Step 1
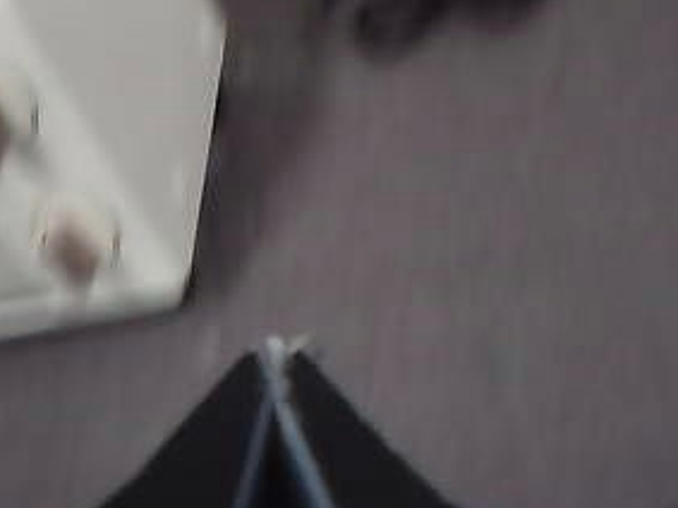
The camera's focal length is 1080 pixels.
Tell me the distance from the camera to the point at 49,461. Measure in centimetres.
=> Relative to the camera, the point at 49,461 sits at a depth of 47.7 cm.
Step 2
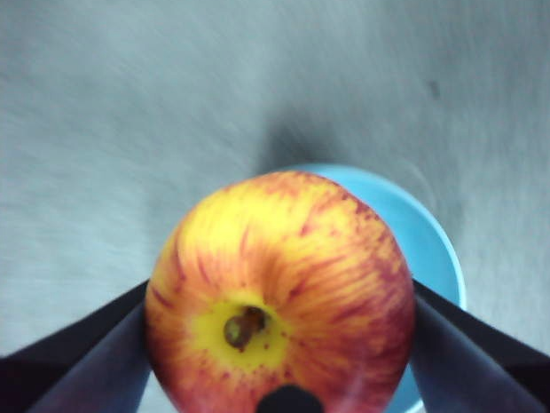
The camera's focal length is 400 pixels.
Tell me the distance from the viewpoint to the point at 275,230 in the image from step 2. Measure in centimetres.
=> Measured from the camera, the point at 275,230 in the image from step 2 is 8.5 cm away.
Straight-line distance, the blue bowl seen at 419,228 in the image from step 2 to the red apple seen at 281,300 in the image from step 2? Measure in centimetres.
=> The blue bowl seen at 419,228 in the image from step 2 and the red apple seen at 281,300 in the image from step 2 are 11.5 cm apart.
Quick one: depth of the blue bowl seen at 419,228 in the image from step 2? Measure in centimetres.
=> From where the picture was taken, the blue bowl seen at 419,228 in the image from step 2 is about 17.8 cm away.
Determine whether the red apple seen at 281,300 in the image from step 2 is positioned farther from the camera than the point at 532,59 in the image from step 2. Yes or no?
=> no
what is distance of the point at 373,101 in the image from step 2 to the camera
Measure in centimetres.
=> The range from the camera to the point at 373,101 in the image from step 2 is 22.1 cm.
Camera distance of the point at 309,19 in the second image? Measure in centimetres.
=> The point at 309,19 in the second image lies at roughly 22.2 cm from the camera.
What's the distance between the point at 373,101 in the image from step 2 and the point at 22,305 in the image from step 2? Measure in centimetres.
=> The direct distance between the point at 373,101 in the image from step 2 and the point at 22,305 in the image from step 2 works out to 23.2 cm.
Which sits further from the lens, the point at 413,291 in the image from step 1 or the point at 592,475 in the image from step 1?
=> Of the point at 592,475 in the image from step 1 and the point at 413,291 in the image from step 1, the more remote from the camera is the point at 413,291 in the image from step 1.
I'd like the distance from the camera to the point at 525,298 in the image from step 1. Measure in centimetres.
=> In camera coordinates, the point at 525,298 in the image from step 1 has a depth of 46.7 cm.
